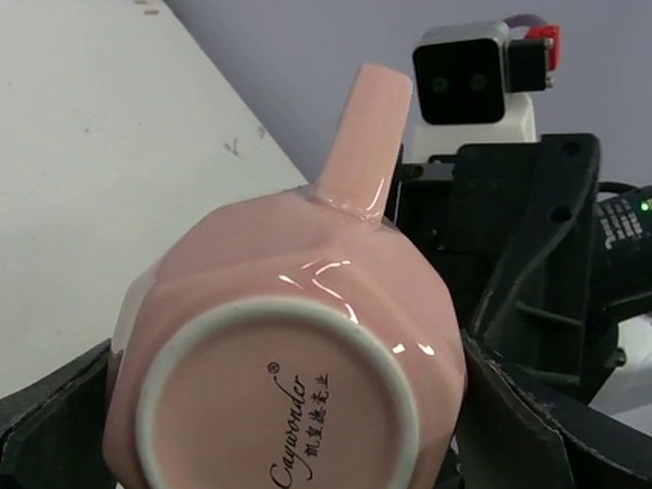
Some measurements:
* **the spot at pixel [521, 457] z-depth:** 9 cm.
* **farther from viewpoint the spot at pixel [521, 291] vs the spot at pixel [306, 282]:** The spot at pixel [521, 291].
* **shallower of the spot at pixel [49, 220] and the spot at pixel [207, 195]:** The spot at pixel [49, 220].
* **the spot at pixel [392, 284] to the spot at pixel [203, 352] straight line:** 3 cm.
* **the spot at pixel [203, 352] z-depth:** 10 cm.
* **the spot at pixel [49, 220]–the spot at pixel [521, 291] distance:** 46 cm.
* **distance the spot at pixel [521, 457] to the spot at pixel [207, 195]:** 64 cm.
